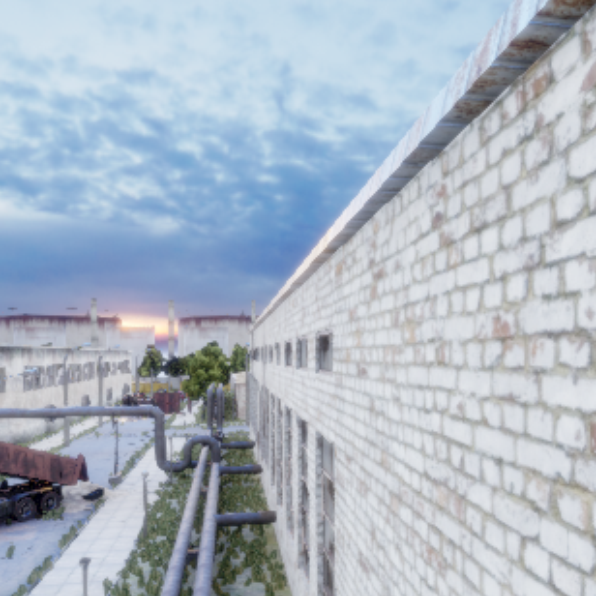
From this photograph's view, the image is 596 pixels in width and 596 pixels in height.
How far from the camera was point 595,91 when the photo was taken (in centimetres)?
376

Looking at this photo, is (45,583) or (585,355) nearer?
(585,355)

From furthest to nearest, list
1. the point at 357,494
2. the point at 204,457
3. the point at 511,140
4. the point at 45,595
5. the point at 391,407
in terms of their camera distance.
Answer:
the point at 204,457 → the point at 45,595 → the point at 357,494 → the point at 391,407 → the point at 511,140

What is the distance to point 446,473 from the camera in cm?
617

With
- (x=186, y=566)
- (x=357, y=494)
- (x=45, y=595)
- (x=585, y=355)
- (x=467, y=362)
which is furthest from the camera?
(x=186, y=566)

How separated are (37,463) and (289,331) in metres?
19.8

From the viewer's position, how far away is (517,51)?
14.5ft

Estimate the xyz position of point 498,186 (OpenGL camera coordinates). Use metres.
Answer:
(1.68, 0.90, -5.12)

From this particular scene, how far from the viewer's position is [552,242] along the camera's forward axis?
4195 millimetres

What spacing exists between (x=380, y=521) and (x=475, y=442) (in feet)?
13.4

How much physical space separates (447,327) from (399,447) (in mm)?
2417

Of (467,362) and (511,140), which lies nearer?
(511,140)

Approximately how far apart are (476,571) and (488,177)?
3535mm

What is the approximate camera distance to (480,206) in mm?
5468

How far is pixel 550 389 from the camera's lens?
163 inches

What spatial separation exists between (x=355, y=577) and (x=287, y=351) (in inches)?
573

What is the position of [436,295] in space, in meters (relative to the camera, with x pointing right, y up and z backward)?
(1.52, 0.01, -6.61)

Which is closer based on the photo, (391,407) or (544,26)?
(544,26)

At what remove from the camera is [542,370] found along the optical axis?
14.0ft

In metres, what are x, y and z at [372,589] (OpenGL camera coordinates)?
(1.20, -4.67, -9.37)

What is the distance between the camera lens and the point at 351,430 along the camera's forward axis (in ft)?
36.8

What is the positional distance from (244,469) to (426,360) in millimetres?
37290

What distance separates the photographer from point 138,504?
37311 millimetres
